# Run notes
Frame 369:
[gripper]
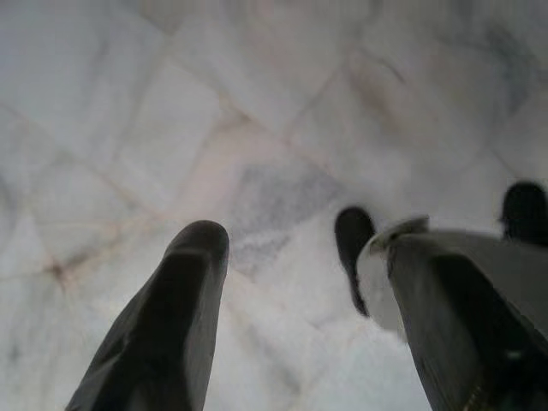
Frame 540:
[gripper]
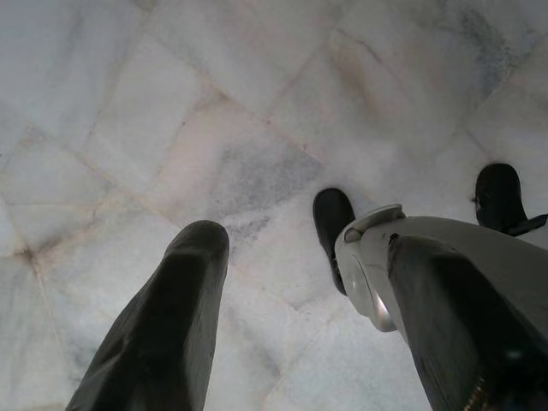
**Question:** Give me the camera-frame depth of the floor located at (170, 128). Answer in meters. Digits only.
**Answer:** 0.631

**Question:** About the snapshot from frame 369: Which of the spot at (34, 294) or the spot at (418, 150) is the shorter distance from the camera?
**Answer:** spot at (418, 150)

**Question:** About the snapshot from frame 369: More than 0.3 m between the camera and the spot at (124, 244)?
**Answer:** Yes.

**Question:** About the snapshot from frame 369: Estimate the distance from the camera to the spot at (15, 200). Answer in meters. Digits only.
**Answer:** 0.695

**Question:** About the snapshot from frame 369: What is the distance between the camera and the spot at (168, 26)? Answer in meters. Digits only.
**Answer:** 0.625

